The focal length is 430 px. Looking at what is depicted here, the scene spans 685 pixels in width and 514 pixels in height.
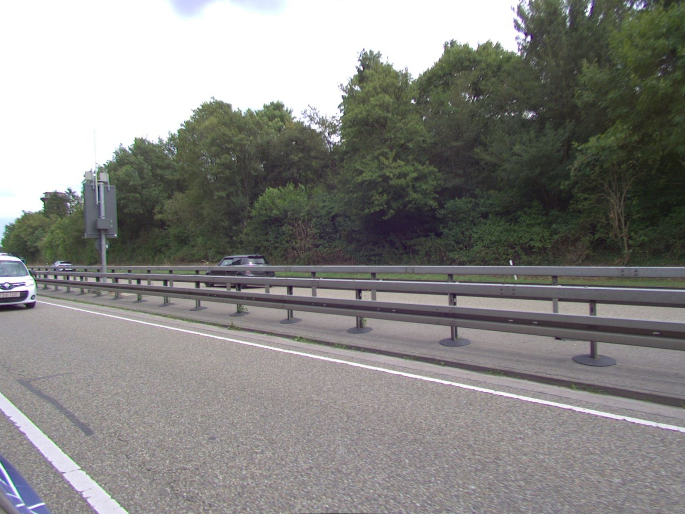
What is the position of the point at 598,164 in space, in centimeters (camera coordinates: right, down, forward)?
(1193, -419, 1998)

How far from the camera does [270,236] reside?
3690 centimetres

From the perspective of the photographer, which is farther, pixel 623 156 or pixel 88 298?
pixel 623 156

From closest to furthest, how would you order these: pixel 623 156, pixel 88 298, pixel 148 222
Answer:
1. pixel 88 298
2. pixel 623 156
3. pixel 148 222

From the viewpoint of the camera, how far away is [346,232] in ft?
104

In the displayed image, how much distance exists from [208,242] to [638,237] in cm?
3942

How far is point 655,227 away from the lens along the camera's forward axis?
21.3m

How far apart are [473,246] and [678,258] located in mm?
9279

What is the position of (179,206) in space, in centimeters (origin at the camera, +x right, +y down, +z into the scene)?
(-1816, -549, 4749)

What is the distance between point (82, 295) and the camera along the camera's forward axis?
18.9 metres

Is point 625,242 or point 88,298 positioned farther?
point 625,242

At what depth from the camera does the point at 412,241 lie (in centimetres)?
2742

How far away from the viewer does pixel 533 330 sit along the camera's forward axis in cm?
575

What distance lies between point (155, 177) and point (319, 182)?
94.1 feet

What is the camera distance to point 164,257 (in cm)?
5418

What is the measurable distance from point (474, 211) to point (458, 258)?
3.16m

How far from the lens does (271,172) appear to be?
47.1 metres

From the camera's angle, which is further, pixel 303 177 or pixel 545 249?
pixel 303 177

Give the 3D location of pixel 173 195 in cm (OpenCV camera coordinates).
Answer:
(-2371, -844, 5967)

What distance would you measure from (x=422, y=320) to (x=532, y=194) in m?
20.1

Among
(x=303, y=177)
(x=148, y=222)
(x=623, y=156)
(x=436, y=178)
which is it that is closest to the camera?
(x=623, y=156)

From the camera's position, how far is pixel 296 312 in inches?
359

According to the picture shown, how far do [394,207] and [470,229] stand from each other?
4.64 meters
